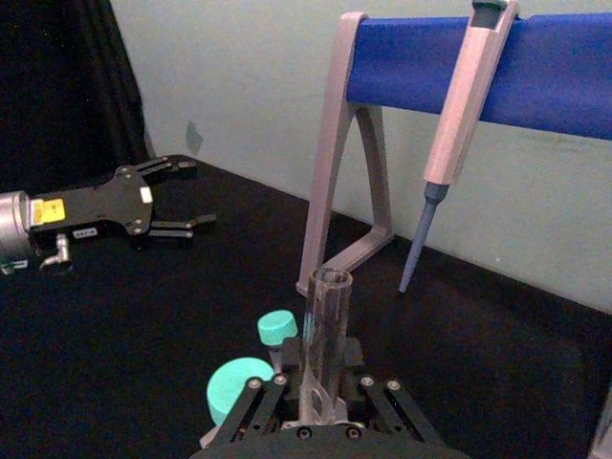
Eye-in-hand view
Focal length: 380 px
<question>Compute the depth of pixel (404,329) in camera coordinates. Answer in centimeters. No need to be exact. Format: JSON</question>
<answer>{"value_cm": 37}</answer>
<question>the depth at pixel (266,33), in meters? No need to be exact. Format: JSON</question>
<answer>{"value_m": 0.55}</answer>
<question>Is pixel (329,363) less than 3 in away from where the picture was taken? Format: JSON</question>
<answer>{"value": false}</answer>
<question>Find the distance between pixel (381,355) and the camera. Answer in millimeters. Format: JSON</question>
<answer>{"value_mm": 348}</answer>
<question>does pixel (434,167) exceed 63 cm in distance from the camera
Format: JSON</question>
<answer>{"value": false}</answer>
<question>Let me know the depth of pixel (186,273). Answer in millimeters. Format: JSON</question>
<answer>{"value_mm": 470}</answer>
